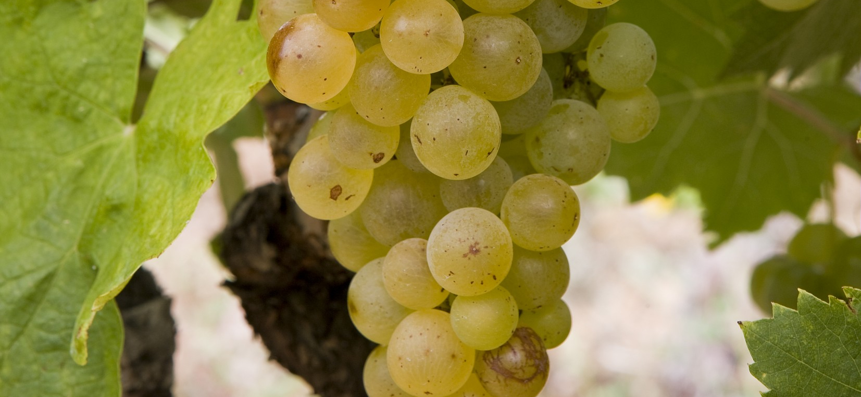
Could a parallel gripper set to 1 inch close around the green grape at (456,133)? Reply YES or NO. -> YES.
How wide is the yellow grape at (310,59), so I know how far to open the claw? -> Approximately 0.6 inches.
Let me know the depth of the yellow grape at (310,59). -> Approximately 6.7 inches.
